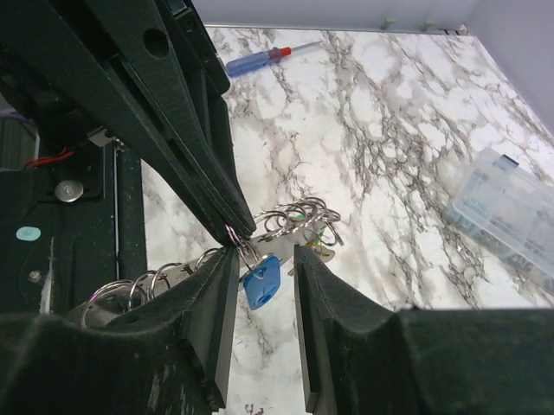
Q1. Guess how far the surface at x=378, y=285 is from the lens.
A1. 41.0 cm or so.

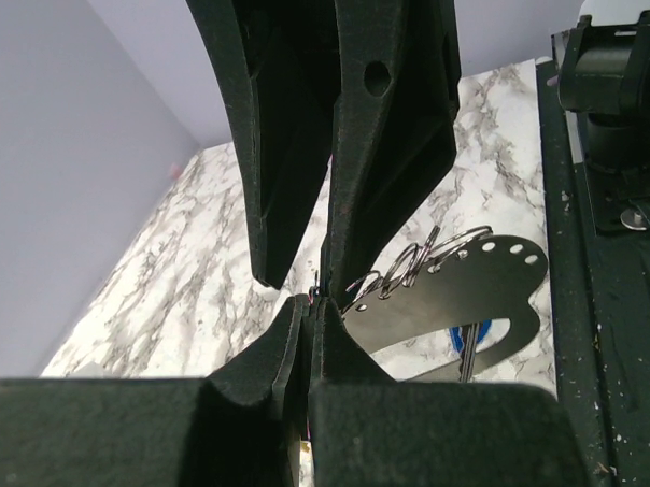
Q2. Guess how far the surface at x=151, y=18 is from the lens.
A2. 78.5 cm or so.

